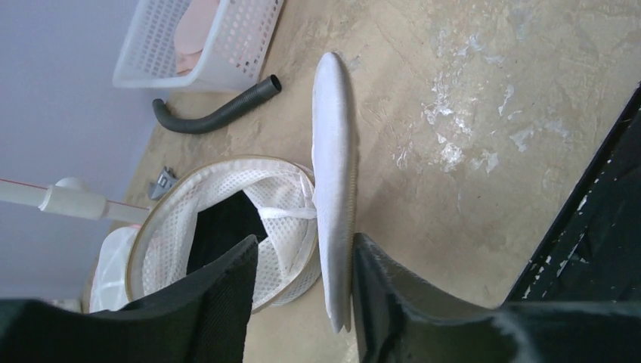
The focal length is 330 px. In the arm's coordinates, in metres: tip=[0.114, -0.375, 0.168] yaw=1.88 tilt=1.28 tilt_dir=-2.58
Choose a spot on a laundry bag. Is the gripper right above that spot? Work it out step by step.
Laundry bag: at (274, 181)
Going straight down, the gripper lands at: (435, 268)
Error right in the image ≈ -0.112 m
Error up in the image ≈ 0.078 m
Image right, in the arm's axes = (cos(yaw), sin(yaw)) = (cos(1.88), sin(1.88)) = (-0.304, 0.953)
Image up, in the arm's axes = (-sin(yaw), cos(yaw)) = (-0.953, -0.304)
Move = error right · image right + error up · image up = -0.112 · (-0.304, 0.953) + 0.078 · (-0.953, -0.304) = (-0.040, -0.130) m
New position = tip + move = (0.114, -0.375) + (-0.040, -0.130) = (0.074, -0.505) m
Length of the move = √((-0.040)² + (-0.130)²) = 0.136 m
Lined up (within 0.02 m)? 0.136 ≥ 0.02, so no
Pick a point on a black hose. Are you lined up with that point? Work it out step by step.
Black hose: at (265, 90)
Going straight down, the gripper lands at: (435, 268)
Error right in the image ≈ -0.189 m
Error up in the image ≈ 0.240 m
Image right, in the arm's axes = (cos(yaw), sin(yaw)) = (cos(1.88), sin(1.88)) = (-0.304, 0.953)
Image up, in the arm's axes = (-sin(yaw), cos(yaw)) = (-0.953, -0.304)
Move = error right · image right + error up · image up = -0.189 · (-0.304, 0.953) + 0.240 · (-0.953, -0.304) = (-0.171, -0.253) m
New position = tip + move = (0.114, -0.375) + (-0.171, -0.253) = (-0.057, -0.628) m
Length of the move = √((-0.171)² + (-0.253)²) = 0.305 m
Lined up (within 0.02 m)? 0.305 ≥ 0.02, so no
